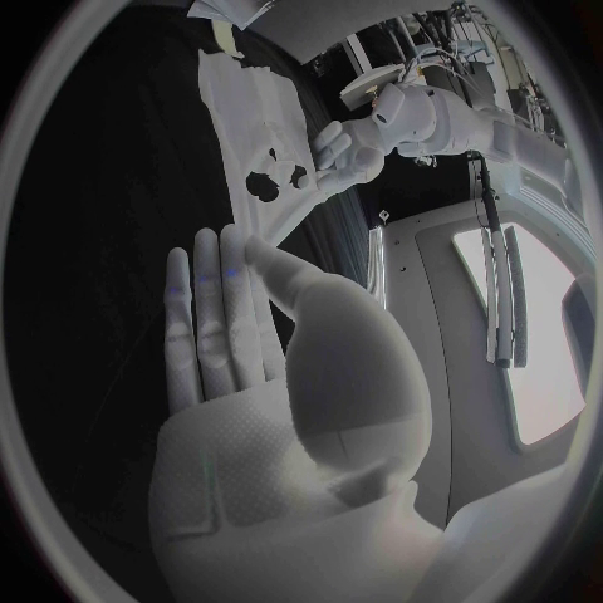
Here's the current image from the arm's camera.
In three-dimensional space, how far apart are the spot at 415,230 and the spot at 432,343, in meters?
Around 1.53 m.
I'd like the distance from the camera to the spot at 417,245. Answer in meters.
About 1.85 m.
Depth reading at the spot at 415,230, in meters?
Around 2.04 m.
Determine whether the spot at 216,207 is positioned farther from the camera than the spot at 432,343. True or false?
false
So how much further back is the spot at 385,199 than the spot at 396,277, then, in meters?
Just about 0.48 m.
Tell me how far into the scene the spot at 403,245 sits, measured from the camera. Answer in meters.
Approximately 2.02 m.
